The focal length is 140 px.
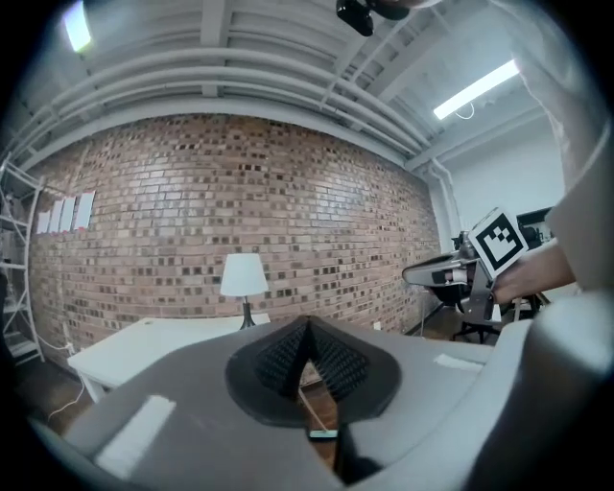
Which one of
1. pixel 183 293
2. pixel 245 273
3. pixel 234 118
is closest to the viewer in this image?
pixel 245 273

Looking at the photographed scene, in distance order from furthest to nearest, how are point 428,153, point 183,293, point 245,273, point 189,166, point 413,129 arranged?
point 428,153 > point 413,129 > point 189,166 > point 183,293 > point 245,273

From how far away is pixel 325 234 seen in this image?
3.699ft

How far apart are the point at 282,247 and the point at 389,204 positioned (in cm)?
138.3

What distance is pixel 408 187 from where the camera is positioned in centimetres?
184.9

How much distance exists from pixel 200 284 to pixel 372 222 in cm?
152.2

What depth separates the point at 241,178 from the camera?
92.8 centimetres

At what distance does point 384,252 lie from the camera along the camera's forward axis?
137.5 cm

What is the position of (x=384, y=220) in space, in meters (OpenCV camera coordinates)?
(0.860, -0.259, 1.452)

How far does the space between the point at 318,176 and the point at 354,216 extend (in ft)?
1.568

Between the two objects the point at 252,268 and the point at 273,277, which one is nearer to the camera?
the point at 252,268

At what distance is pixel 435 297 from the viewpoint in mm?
1777

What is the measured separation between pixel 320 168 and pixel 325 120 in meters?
0.777

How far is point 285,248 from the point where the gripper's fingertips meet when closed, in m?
0.887

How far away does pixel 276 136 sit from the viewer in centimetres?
109.2

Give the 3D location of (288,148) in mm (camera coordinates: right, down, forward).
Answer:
(-148, -832, 1117)

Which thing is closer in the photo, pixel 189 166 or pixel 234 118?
pixel 189 166

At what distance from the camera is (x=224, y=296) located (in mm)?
788

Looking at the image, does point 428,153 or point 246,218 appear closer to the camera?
point 246,218

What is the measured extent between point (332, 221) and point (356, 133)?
4.494 ft

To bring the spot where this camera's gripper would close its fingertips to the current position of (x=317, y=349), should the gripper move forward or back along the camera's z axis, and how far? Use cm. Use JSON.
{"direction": "back", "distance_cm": 1.8}

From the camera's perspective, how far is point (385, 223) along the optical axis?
144.7 cm

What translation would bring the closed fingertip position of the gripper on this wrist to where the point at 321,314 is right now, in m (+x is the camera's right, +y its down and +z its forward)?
(0.116, 0.474, 0.904)

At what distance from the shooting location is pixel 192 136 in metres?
0.805

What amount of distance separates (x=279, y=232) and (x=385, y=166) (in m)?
1.731

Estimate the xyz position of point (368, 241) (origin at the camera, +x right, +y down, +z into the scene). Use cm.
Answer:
(60.3, -2.5, 130.6)

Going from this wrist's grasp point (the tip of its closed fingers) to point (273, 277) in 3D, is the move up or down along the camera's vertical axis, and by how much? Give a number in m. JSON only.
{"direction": "down", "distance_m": 0.170}
